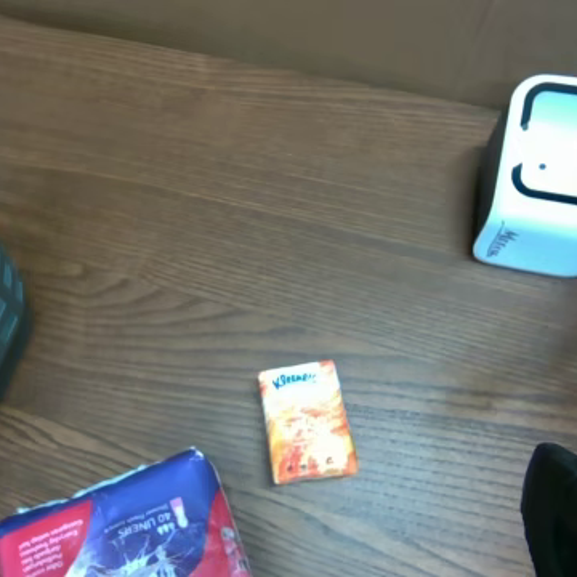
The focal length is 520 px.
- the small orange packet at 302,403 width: 0.051 meters
